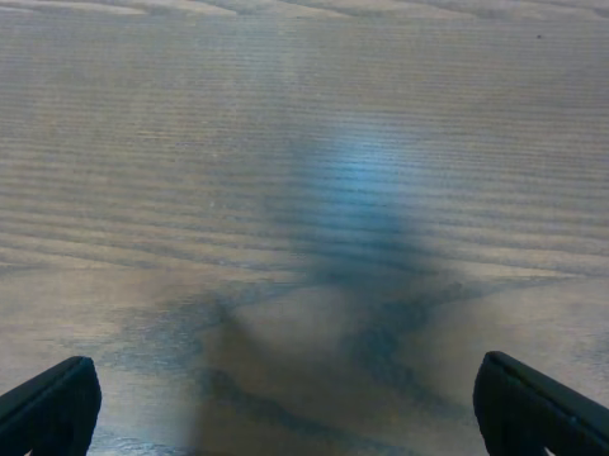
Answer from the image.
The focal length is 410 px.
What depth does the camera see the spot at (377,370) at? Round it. 18 cm
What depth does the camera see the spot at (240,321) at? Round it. 18 cm
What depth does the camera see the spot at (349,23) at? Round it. 27 cm
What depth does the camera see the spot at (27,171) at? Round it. 21 cm
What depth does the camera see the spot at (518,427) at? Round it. 8 cm
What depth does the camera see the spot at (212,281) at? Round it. 19 cm
